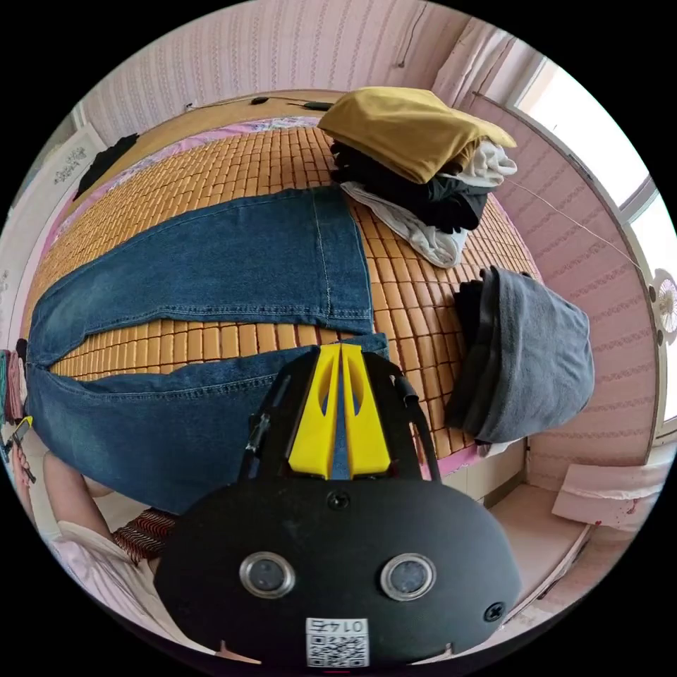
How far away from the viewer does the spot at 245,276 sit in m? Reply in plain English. Around 0.221 meters.
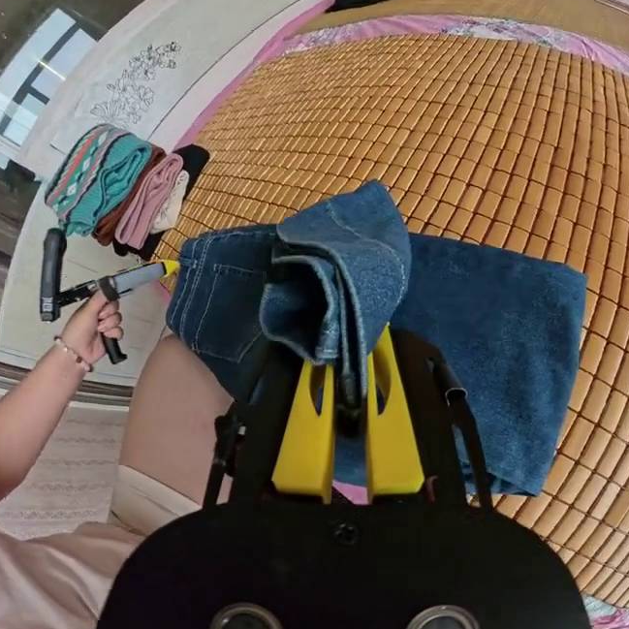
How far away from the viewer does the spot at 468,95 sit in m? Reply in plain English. Around 0.320 meters.
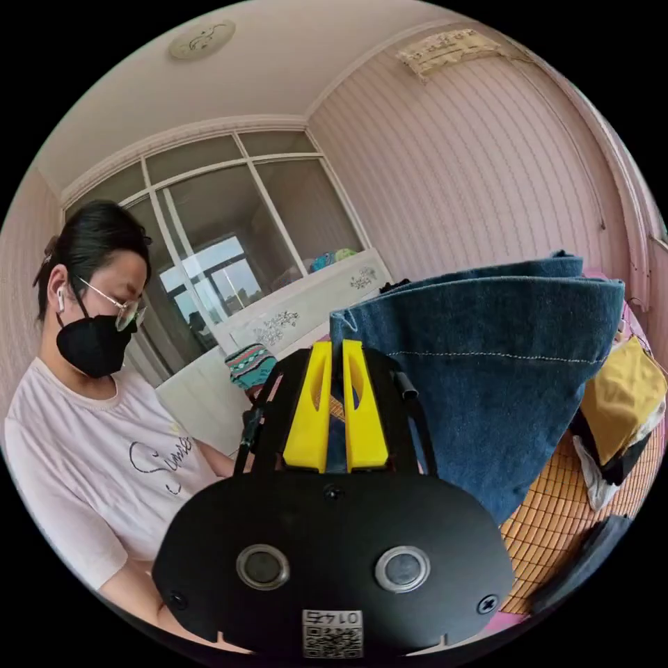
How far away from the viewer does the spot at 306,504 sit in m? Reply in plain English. Around 0.040 meters.
